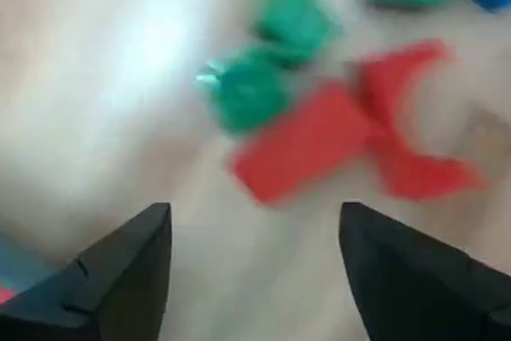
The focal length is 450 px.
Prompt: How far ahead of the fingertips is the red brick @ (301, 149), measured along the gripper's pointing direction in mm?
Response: 86 millimetres.

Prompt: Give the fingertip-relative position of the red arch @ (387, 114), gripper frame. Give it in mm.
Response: Right by 60 millimetres, then up by 5 millimetres, then forward by 80 millimetres.

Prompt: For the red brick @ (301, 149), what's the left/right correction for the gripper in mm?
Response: Right by 27 millimetres.

